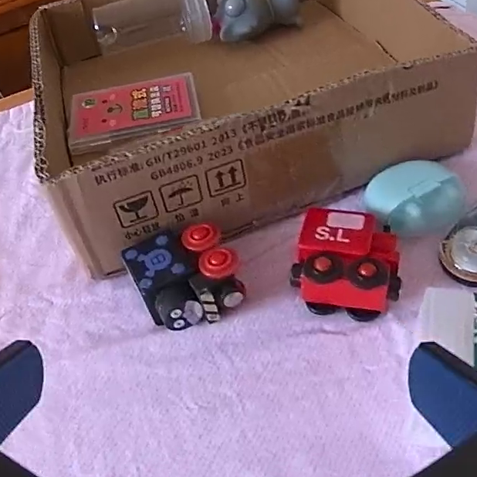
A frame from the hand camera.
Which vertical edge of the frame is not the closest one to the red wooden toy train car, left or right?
Left
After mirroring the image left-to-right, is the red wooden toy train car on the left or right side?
Left
